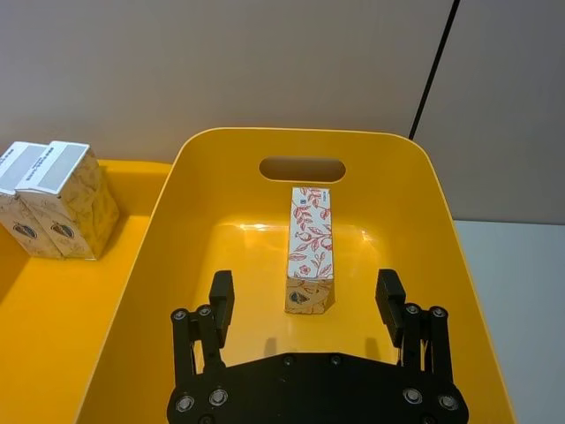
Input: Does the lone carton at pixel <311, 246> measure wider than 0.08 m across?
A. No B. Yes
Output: A. No
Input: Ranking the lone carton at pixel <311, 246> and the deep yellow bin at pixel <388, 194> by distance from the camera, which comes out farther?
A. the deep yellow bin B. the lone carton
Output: A. the deep yellow bin
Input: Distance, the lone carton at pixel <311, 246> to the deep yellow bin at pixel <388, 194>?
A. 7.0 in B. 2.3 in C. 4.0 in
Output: C. 4.0 in
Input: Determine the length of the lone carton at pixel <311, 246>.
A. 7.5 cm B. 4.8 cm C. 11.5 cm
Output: C. 11.5 cm
